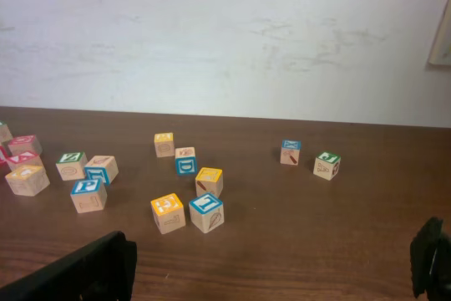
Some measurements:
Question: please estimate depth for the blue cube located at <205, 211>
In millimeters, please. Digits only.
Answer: 316

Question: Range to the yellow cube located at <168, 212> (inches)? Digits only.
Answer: 12.5

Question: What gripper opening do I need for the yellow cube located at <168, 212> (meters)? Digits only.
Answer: 0.035

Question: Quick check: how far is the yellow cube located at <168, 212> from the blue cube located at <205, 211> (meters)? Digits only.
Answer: 0.044

